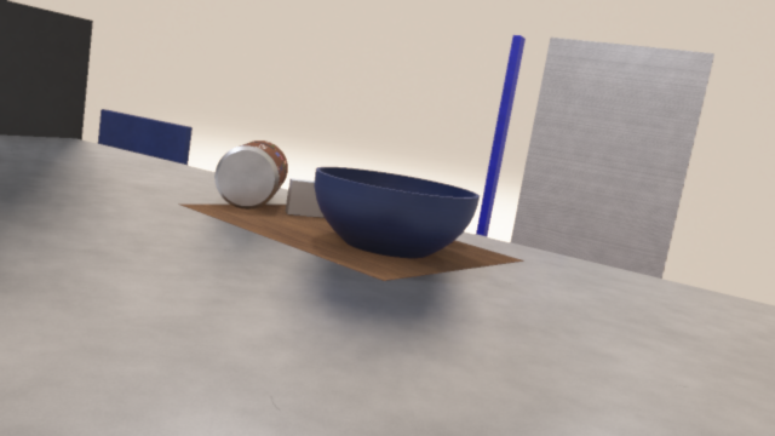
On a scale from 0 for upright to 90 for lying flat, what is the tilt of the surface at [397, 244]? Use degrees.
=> 44 deg
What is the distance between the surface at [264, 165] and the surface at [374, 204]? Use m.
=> 0.19m
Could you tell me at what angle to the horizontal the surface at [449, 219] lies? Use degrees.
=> 75 deg
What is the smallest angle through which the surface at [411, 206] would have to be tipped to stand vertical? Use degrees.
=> 7 deg
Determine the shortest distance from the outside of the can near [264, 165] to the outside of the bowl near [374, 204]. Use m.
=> 0.07m
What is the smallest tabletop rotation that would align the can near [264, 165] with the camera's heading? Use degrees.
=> 5 deg
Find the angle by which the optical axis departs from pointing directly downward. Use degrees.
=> 81 deg
